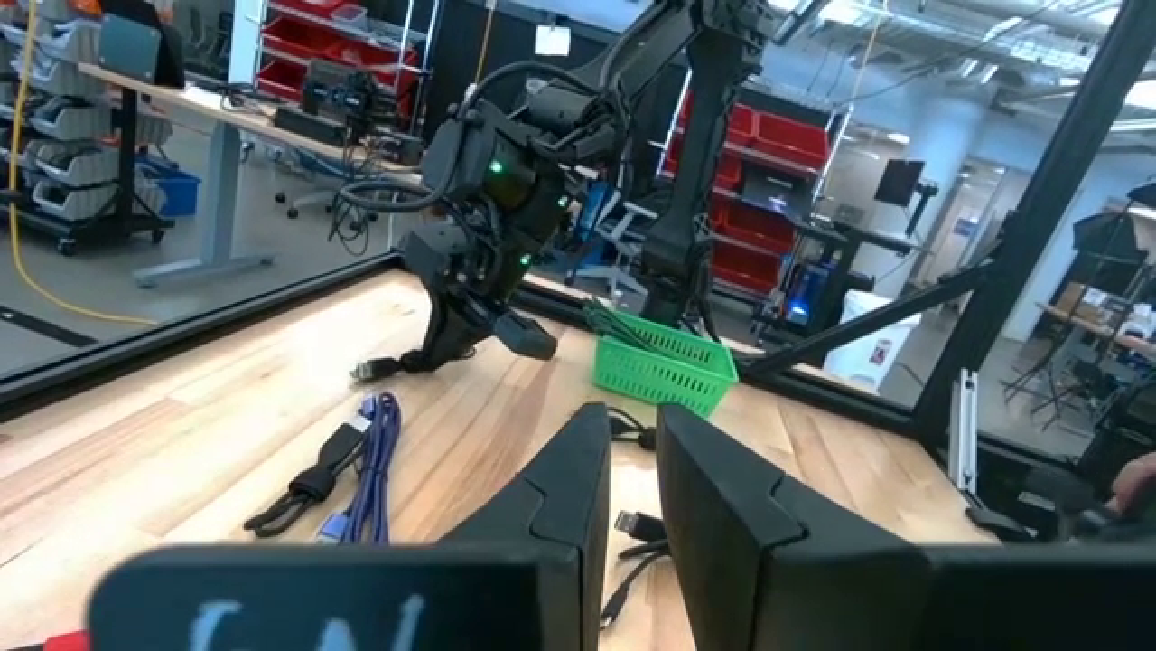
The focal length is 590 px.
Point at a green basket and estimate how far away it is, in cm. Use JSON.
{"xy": [683, 377], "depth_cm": 59.1}
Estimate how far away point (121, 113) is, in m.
2.448
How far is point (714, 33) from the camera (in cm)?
60.2
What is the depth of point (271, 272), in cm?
282.9
